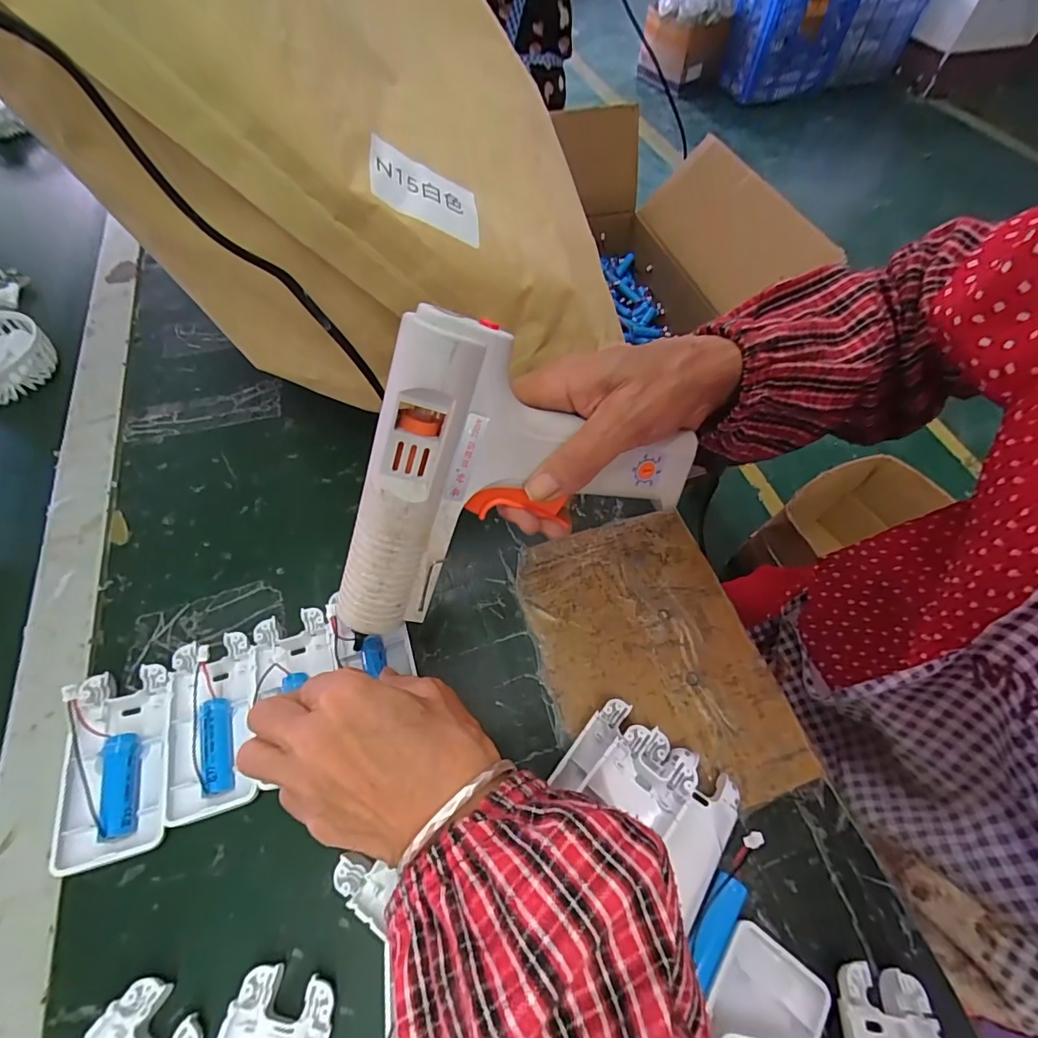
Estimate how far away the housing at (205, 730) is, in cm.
27.3
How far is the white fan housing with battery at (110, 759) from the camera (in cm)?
25.9
